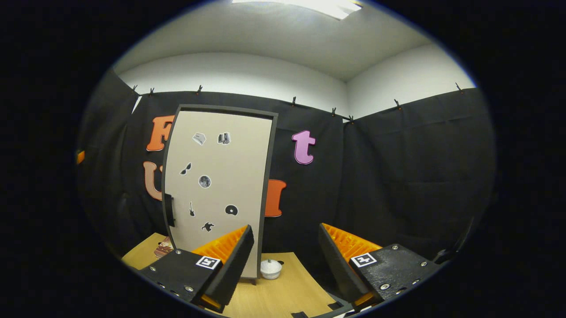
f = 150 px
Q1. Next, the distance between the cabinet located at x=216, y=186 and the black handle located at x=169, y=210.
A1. Approximately 0.8 feet

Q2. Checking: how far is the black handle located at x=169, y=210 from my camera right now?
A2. Approximately 1.2 feet

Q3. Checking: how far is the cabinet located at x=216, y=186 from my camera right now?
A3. Approximately 1.4 feet

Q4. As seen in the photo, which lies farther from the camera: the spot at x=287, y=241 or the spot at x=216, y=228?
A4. The spot at x=287, y=241

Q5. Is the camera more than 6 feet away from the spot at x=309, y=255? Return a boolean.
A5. False

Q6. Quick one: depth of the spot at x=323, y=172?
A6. Approximately 4.4 feet

